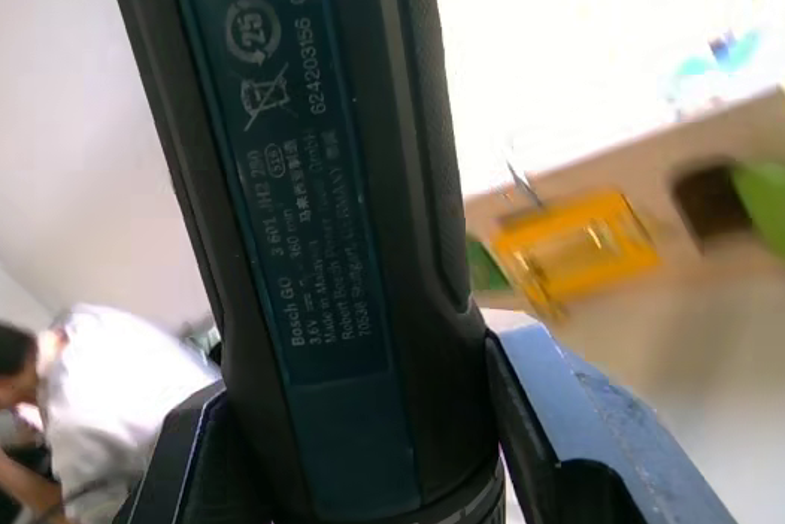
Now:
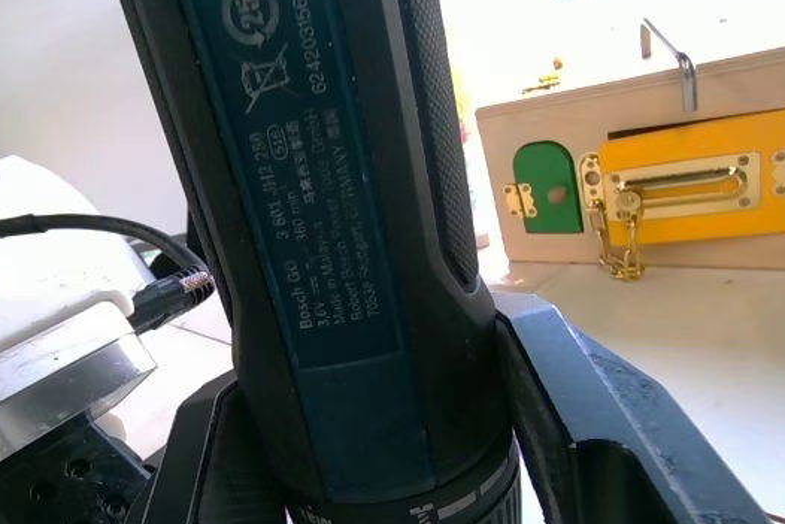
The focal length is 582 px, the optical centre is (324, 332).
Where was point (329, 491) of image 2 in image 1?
on the gripper
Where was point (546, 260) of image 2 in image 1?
hidden
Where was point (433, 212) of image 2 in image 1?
on the gripper
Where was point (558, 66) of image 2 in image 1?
hidden
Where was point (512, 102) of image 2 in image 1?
hidden
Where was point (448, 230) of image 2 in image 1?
on the gripper
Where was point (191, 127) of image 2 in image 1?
on the gripper
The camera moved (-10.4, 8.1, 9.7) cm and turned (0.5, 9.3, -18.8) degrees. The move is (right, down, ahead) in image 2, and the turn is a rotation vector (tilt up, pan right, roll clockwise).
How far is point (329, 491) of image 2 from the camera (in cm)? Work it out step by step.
Same point in image 1: it moves with the camera, so can't triangulate
Estimated depth ≈ 7.7 cm
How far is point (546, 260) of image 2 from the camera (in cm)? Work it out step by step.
Same point in image 1: hidden, so can't triangulate
Estimated depth ≈ 44.1 cm
